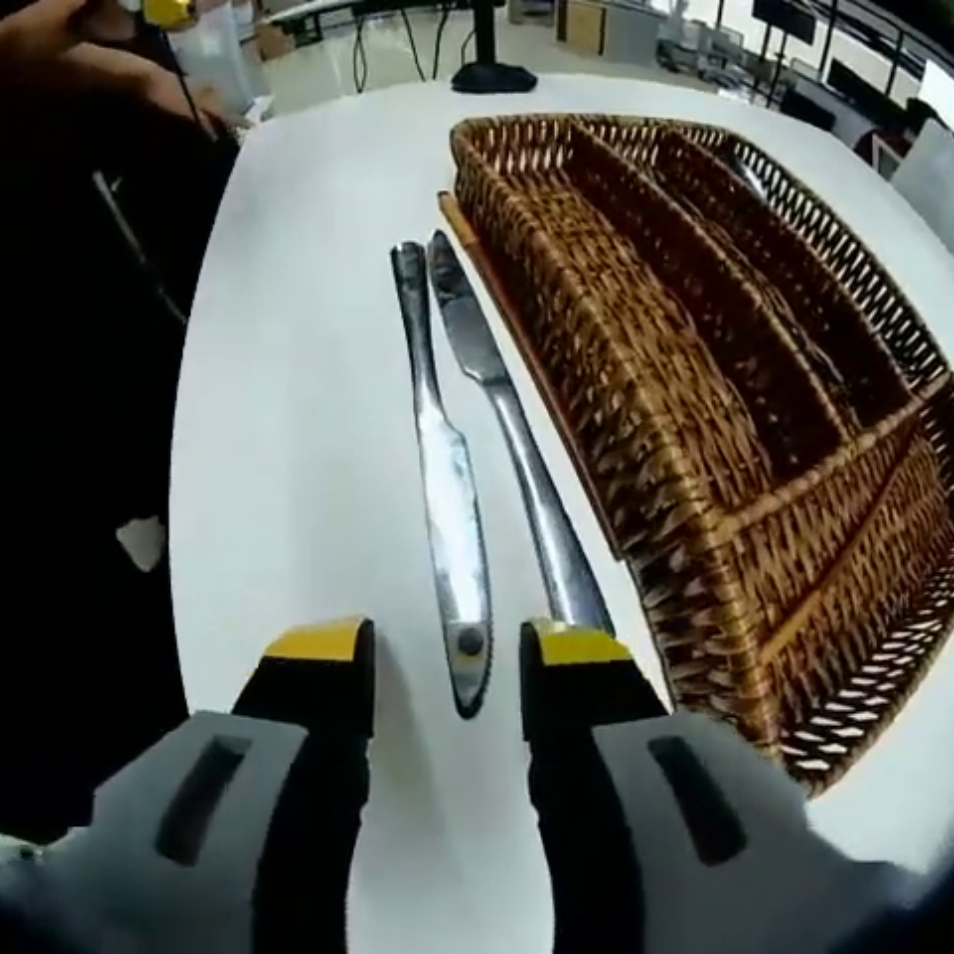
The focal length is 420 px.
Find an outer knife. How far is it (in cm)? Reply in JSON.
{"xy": [454, 531], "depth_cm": 15.1}
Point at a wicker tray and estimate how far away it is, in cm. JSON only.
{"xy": [760, 408], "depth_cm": 14.4}
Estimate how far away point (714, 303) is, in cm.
15.7
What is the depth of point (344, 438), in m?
0.173
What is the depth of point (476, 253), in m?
0.209
